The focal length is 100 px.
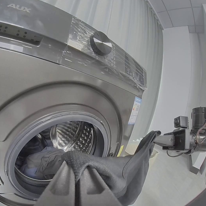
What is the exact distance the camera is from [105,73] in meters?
0.257

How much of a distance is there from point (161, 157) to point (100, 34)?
2.024 meters

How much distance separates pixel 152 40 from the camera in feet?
5.975

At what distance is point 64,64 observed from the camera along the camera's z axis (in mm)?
177

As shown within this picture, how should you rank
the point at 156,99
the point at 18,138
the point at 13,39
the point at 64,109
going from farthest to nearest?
the point at 156,99 > the point at 64,109 > the point at 18,138 > the point at 13,39

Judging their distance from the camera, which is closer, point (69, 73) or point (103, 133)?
point (69, 73)

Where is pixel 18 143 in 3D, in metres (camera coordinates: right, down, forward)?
(-0.159, 0.083, 0.145)

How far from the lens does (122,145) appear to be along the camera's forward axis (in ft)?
1.371

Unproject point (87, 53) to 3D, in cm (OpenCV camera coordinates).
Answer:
(-2.8, -10.4, 20.1)

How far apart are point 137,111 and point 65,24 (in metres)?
0.398

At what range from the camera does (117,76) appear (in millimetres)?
293

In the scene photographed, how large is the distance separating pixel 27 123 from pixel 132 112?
0.359 m

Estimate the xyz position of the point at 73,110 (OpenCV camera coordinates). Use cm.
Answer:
(-6.7, 1.8, 22.4)

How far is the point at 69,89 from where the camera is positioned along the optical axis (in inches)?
8.13

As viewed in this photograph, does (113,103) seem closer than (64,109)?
No

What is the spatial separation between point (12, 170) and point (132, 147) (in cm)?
103.3

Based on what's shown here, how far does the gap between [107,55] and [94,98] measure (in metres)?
0.116

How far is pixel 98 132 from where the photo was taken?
1.040 ft

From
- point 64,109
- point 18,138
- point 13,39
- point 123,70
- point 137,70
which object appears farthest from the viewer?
point 137,70

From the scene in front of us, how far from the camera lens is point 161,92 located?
2343 millimetres

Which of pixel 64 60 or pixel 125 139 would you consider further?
pixel 125 139

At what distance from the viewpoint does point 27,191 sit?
0.178 metres

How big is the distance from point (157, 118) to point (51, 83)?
259.1cm
